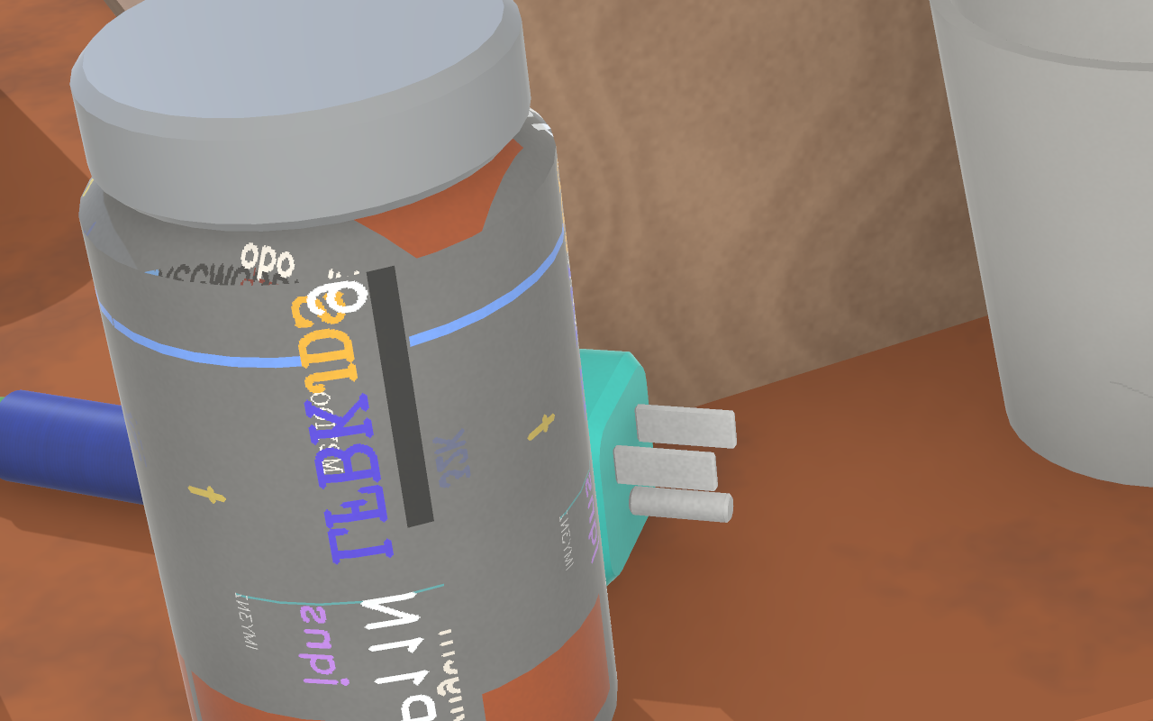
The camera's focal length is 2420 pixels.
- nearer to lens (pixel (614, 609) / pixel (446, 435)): Pixel (446, 435)
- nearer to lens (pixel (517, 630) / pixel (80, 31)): Pixel (517, 630)
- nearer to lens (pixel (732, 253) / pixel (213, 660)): Pixel (213, 660)
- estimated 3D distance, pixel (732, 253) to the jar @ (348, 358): 14.5 centimeters
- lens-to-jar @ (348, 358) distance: 29.7 centimeters
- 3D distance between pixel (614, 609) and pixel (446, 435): 9.0 centimeters
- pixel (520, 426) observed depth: 31.4 centimeters
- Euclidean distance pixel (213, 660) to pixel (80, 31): 34.3 centimeters
